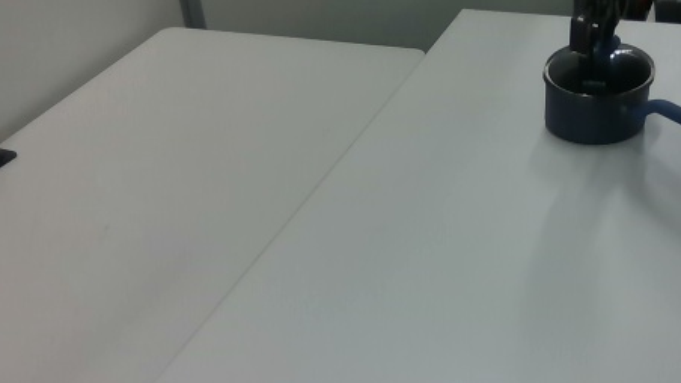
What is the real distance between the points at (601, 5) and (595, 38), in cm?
5.3
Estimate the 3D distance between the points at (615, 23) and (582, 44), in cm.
8.3
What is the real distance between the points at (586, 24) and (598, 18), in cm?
3.8
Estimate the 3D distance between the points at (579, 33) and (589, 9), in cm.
3.7
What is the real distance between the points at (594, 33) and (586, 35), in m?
0.04
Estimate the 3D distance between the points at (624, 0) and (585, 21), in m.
0.12
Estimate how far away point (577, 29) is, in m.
1.35
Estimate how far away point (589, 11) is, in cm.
134.7
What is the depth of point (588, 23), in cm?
133.3
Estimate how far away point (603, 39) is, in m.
1.46
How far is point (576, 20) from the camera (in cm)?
134.1
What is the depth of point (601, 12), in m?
1.36
